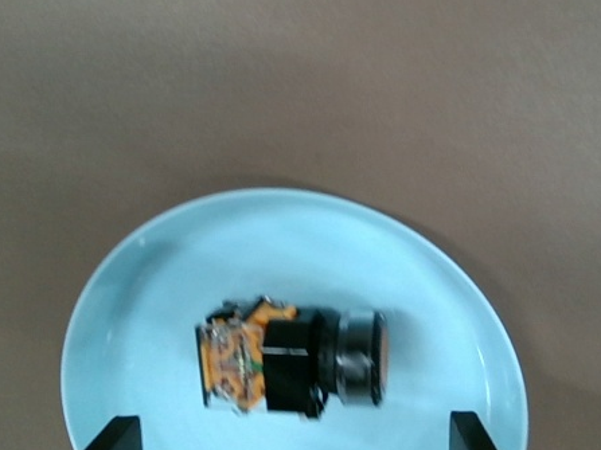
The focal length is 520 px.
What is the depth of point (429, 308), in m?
0.203
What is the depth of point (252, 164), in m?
0.202
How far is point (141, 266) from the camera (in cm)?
20.8
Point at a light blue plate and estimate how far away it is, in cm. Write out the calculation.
Position in the image: (303, 247)
Edge pixels: (62, 367), (518, 364)
Size in the image = √((518 − 62)² + (367 − 364)²) = 456 px
Actual size ≈ 17.9 cm
Depth = focal length × actual size ÷ size in the image = 520 × 17.9 ÷ 456 = 20.4 cm
